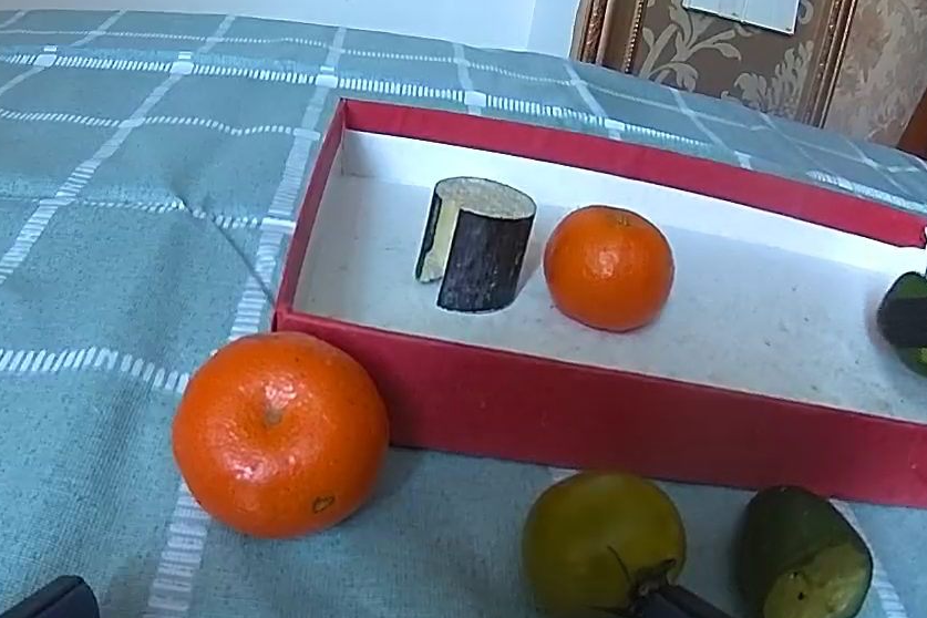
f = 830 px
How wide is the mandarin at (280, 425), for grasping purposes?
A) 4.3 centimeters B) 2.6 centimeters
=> A
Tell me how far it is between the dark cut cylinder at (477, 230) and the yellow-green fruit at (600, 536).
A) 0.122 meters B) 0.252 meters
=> A
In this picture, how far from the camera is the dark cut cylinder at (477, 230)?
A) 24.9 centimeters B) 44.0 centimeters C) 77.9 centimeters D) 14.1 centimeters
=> A
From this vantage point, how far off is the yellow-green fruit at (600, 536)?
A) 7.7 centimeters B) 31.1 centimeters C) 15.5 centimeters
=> C
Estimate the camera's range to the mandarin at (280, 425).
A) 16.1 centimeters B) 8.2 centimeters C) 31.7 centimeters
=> A
